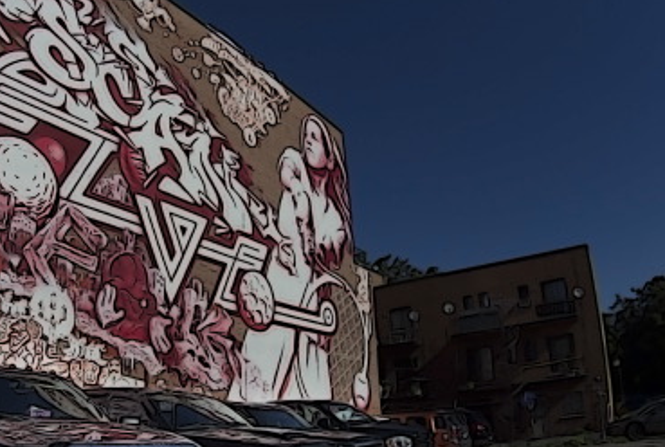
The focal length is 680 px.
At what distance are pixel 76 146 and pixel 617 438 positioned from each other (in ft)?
69.7

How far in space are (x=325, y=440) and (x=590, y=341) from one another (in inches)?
1107

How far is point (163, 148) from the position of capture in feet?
60.4

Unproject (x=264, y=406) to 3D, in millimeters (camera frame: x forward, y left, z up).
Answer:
(11494, 1192, -3124)

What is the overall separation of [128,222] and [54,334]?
371cm

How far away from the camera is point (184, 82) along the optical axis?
20.2 metres

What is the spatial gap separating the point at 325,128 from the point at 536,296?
13899 millimetres

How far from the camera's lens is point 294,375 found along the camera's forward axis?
2229 centimetres

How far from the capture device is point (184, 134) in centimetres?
1949

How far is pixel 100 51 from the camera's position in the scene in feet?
55.9

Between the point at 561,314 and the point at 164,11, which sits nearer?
the point at 164,11

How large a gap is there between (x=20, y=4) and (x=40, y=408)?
473 inches

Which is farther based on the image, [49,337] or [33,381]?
[49,337]

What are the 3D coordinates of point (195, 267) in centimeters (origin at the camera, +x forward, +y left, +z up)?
(1869, 386, -123)

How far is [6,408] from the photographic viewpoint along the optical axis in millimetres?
5942

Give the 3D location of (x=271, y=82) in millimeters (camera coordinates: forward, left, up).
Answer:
(25245, 2342, 5162)

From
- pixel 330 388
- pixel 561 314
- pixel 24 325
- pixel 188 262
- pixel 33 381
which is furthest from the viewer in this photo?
pixel 561 314

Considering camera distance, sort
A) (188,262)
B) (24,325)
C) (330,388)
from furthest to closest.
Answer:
1. (330,388)
2. (188,262)
3. (24,325)

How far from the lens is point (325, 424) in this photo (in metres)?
13.2

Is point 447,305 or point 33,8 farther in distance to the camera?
point 447,305

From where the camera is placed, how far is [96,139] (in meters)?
16.1

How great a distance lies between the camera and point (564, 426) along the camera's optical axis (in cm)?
3280

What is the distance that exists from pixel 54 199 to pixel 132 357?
4233 millimetres
